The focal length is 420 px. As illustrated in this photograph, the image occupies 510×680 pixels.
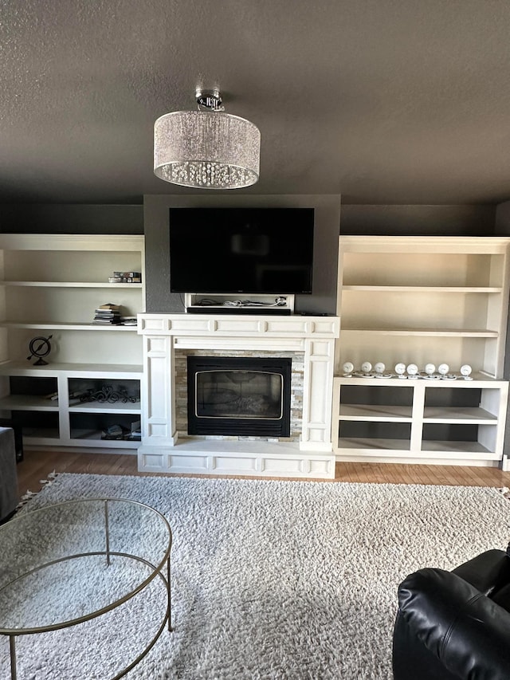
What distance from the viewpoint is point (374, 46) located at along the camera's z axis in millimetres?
1386

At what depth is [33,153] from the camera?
2617 mm

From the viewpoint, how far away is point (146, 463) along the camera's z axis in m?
3.77

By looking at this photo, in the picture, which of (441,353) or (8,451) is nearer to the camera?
(8,451)

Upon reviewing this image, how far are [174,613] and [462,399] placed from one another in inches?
135

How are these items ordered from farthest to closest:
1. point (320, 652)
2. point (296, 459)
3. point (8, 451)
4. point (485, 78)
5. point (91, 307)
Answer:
1. point (91, 307)
2. point (296, 459)
3. point (8, 451)
4. point (320, 652)
5. point (485, 78)

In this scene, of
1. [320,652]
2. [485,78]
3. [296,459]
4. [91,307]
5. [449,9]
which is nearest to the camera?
[449,9]

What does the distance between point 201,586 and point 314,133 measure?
249 cm

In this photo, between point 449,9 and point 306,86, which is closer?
point 449,9

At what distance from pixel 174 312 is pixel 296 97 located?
7.86ft

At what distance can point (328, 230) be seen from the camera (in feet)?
12.2

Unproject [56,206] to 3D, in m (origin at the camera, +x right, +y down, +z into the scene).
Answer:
(-2.02, -1.37, 4.32)

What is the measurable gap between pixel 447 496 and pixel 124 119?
344 cm

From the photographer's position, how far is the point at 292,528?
9.40 feet

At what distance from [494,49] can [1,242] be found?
13.7 feet

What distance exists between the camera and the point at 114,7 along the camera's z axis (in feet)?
3.96

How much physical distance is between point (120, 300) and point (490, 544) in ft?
12.4

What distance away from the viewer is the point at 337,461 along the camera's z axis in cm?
409

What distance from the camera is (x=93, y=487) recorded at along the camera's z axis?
3428 mm

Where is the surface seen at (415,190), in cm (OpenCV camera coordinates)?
(132, -122, 347)

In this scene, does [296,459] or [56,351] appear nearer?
[296,459]

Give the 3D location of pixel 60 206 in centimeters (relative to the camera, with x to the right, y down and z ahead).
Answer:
(-199, -137, 432)

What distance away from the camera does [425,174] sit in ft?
9.77
